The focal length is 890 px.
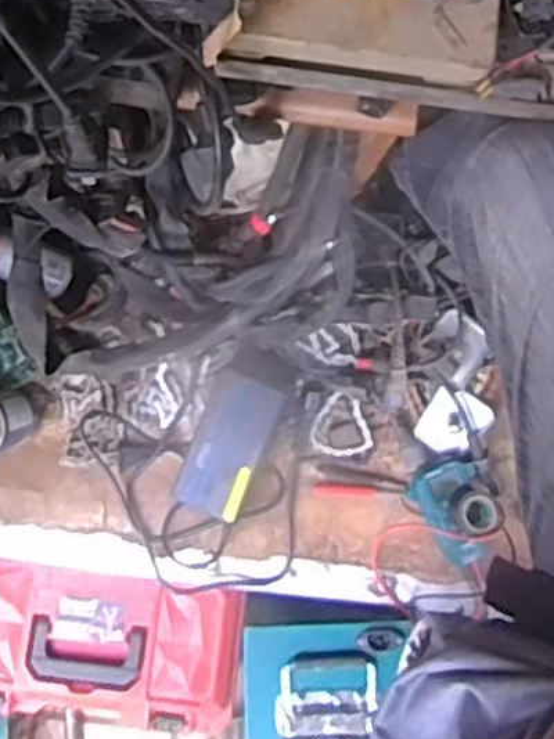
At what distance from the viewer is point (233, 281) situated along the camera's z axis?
0.899 metres

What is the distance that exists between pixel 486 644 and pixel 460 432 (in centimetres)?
47.8

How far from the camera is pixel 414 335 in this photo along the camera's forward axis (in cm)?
98.4

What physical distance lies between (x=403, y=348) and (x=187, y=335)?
23.5 cm

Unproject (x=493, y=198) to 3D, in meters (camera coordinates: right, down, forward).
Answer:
(0.132, -0.105, 0.531)

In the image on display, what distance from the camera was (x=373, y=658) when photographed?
3.367ft

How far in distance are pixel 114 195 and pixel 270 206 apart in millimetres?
157

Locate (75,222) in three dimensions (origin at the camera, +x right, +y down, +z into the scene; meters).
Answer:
(-0.183, -0.135, 0.795)

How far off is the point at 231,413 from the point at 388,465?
0.633ft

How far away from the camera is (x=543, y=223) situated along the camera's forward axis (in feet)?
1.655

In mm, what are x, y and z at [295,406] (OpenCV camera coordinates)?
(21, 33, 1025)

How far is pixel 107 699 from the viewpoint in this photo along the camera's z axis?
3.968ft

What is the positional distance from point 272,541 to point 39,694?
0.382 metres

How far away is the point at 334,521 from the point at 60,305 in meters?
0.387

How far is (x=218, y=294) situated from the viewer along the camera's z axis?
2.970ft

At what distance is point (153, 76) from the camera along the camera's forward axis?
49.6cm

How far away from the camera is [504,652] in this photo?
1.849 ft

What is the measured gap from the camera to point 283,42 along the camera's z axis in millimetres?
473
